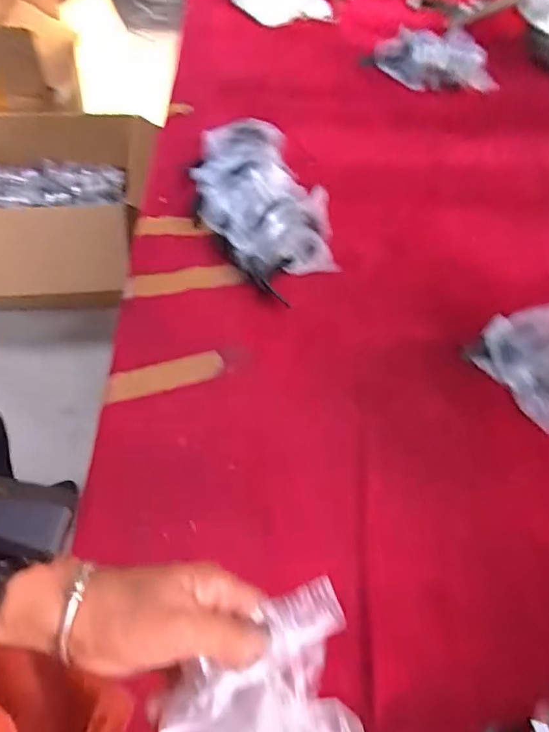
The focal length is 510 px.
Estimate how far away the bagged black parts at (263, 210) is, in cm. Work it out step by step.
Opposite edges: (213, 127), (323, 273)
Physical span ≈ 24.9 cm
Apparent span = √((323 − 213)² + (273 − 127)²) = 183 px
Depth = focal length × physical span / apparent span = 510 × 24.9 / 183 = 69.4 cm
